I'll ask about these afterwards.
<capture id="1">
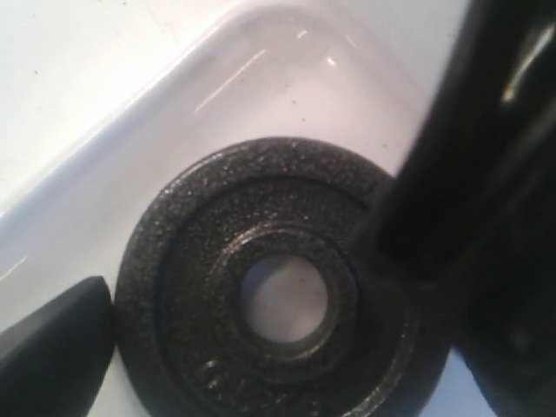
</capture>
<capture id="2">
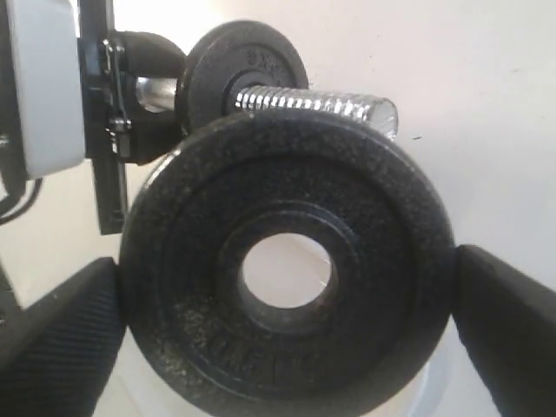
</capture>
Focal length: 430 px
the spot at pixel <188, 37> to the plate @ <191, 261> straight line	15.4in
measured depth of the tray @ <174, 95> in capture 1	5.1in
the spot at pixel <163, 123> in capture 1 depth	5.1in
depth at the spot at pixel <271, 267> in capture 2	11.6in
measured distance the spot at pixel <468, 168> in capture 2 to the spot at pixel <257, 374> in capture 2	7.0in
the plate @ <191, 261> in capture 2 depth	3.9in
